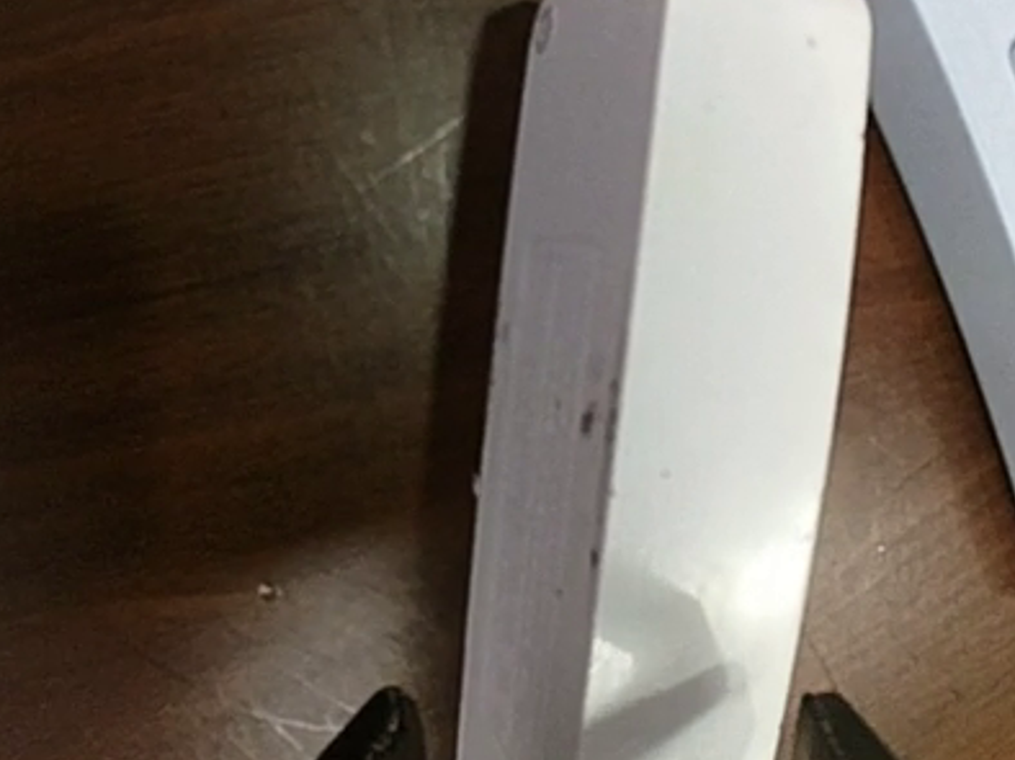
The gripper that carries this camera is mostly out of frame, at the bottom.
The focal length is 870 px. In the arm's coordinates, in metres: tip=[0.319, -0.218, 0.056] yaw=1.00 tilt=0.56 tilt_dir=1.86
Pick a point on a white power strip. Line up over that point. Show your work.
White power strip: at (655, 418)
Spot straight below the gripper: (608, 733)
Error right in the image ≈ 0.005 m
Error up in the image ≈ 0.038 m
Image right, in the arm's axes = (cos(yaw), sin(yaw)) = (cos(1.00), sin(1.00)) = (0.540, 0.841)
Image up, in the arm's axes = (-sin(yaw), cos(yaw)) = (-0.841, 0.540)
Move = error right × image right + error up × image up = 0.005 × (0.540, 0.841) + 0.038 × (-0.841, 0.540) = (-0.029, 0.025) m
Goal = tip + move = (0.319, -0.218) + (-0.029, 0.025) = (0.290, -0.193) m
Distance to move = √((-0.029)² + 0.025²) = 0.038 m
Lined up before moving (within 0.02 m)? 0.038 ≥ 0.02, so no
